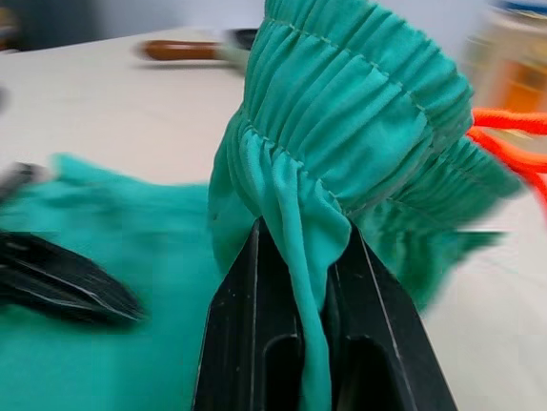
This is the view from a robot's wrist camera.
**Question:** is pixel 368,61 closer than 5 centimetres to the camera
Answer yes or no.
**Answer:** no

**Question:** What's the camera's distance to pixel 382,140? Give it in centimeters.
**Answer:** around 7 centimetres

**Question:** Okay, how far behind pixel 427,56 does pixel 34,208 sit? Give it in centimeters.
**Answer:** around 19 centimetres

**Question:** How far apart, point to point, are pixel 278,289 and pixel 382,140? Give it in centimeters.
**Answer:** around 3 centimetres

**Question:** Looking at this photo, is pixel 278,289 or pixel 71,169 farther from where the picture was taken?
**Answer:** pixel 71,169

**Question:** I want to know how far pixel 297,199 is from the camera. Give it in centimeters.
**Answer:** around 7 centimetres

